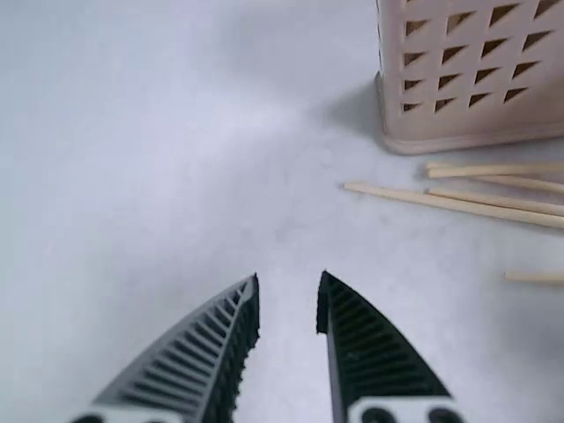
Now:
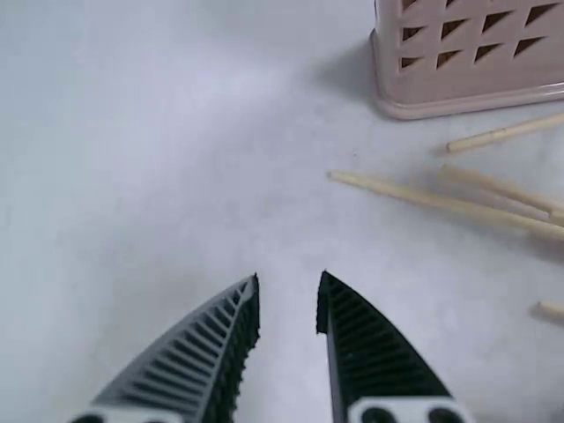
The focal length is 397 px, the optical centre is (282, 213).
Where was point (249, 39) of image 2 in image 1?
[265, 78]
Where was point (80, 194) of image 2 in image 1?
[110, 218]
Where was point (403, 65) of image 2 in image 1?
[404, 109]
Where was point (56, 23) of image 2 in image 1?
[85, 59]
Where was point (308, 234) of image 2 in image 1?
[320, 258]
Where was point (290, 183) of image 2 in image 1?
[303, 211]
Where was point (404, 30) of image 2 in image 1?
[406, 82]
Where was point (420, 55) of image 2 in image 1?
[420, 101]
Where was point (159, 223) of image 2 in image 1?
[184, 246]
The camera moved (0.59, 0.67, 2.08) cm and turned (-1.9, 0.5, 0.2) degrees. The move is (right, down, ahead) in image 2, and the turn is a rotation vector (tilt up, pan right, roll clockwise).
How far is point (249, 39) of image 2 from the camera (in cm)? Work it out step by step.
In image 1: (265, 78)
Lens distortion: small
With the camera's turn undone = (265, 78) rotated by (1.9, -0.5, -0.2) degrees = (261, 63)
Disparity in y = 63 − 39 = 24 px
Pixels from centre = 63 − 213 = -150 px
Depth = (focal length × move down − pixels from centre × move ahead) / disparity = (397 × 0.67 − (-150) × 2.08) / 24 = (265.99 − (-312)) / 24 = 577.99 / 24 = 24.1 cm
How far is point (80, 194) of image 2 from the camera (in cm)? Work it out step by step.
In image 1: (110, 218)
Lens distortion: small
With the camera's turn undone = (110, 218) rotated by (1.9, -0.5, -0.2) degrees = (106, 205)
Disparity in x = 106 − 80 = 26 px
Pixels from centre = 106 − 282 = -176 px
Depth = (focal length × move right − pixels from centre × move ahead) / disparity = (397 × 0.59 − (-176) × 2.08) / 26 = (234.23 − (-366.08)) / 26 = 600.31 / 26 = 23.1 cm
